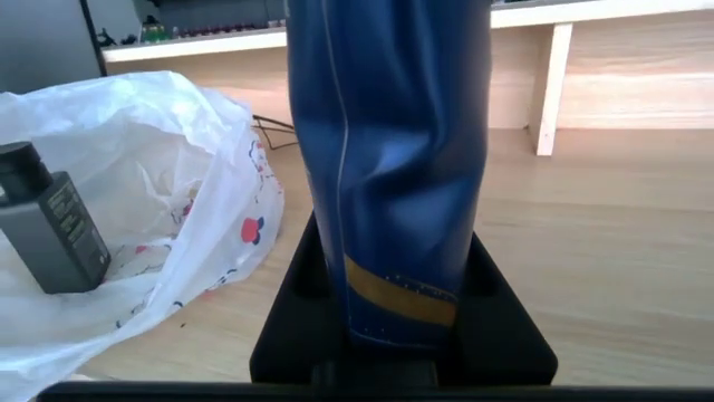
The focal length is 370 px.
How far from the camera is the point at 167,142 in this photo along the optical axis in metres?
0.433

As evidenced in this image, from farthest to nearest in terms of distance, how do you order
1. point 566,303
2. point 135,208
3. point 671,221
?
1. point 135,208
2. point 671,221
3. point 566,303

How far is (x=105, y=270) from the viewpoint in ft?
1.194

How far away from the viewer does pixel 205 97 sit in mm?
408

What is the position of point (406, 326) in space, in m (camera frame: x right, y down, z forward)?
(0.010, 0.023, 0.068)

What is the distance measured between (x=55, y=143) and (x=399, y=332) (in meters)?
0.444

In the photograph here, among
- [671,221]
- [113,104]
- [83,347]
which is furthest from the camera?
[113,104]

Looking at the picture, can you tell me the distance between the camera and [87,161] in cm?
40.2

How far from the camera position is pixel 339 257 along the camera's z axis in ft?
0.212

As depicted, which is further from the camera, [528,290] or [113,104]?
[113,104]

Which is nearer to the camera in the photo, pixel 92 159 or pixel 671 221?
pixel 671 221

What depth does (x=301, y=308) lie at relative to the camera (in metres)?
0.077

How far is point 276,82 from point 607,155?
0.524m

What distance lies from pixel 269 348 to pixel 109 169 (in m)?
0.477

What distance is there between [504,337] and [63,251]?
1.214ft

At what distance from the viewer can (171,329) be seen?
0.954 ft

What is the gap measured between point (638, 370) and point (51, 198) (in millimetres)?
452

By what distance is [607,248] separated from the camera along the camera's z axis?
0.314 m

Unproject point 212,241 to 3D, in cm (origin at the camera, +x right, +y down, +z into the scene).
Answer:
(-11.1, 3.0, 28.4)

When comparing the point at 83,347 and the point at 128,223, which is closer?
the point at 83,347

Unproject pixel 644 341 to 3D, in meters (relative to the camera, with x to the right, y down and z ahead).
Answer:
(0.191, 0.091, 0.238)

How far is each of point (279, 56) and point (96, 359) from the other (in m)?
0.510

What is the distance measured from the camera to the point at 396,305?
6.6 centimetres
